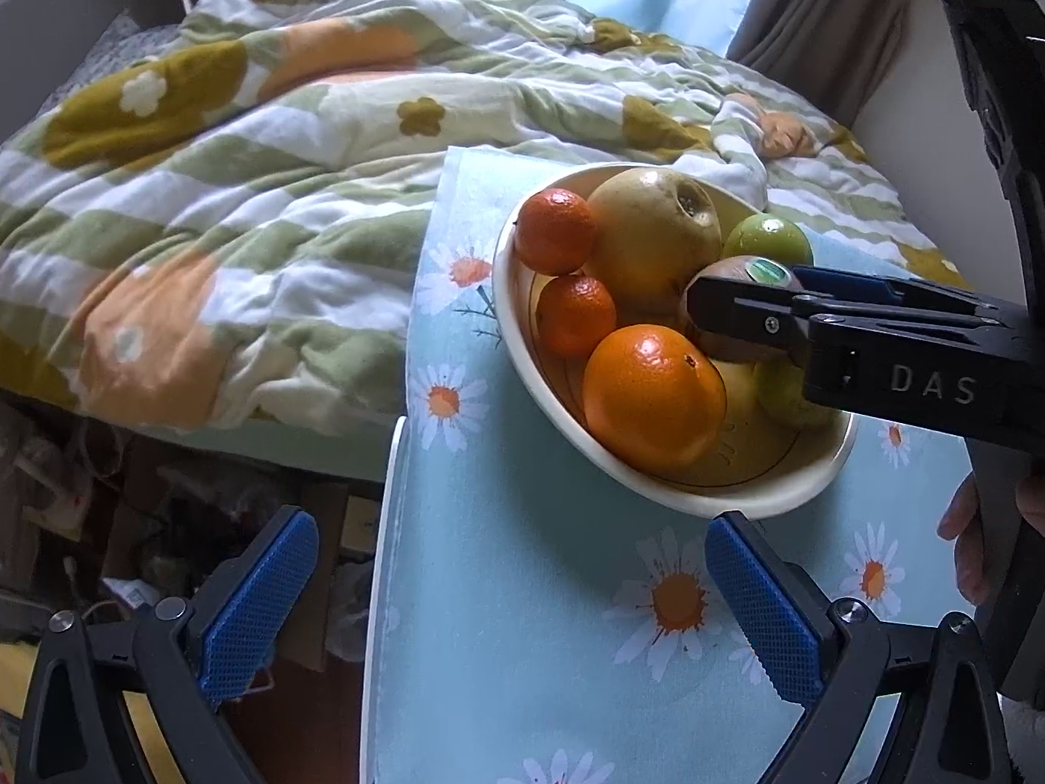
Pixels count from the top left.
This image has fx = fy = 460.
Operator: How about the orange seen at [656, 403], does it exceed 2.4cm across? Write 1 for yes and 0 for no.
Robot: 1
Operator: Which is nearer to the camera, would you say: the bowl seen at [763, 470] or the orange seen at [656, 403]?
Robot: The orange
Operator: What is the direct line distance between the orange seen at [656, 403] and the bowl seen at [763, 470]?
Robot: 8.7cm
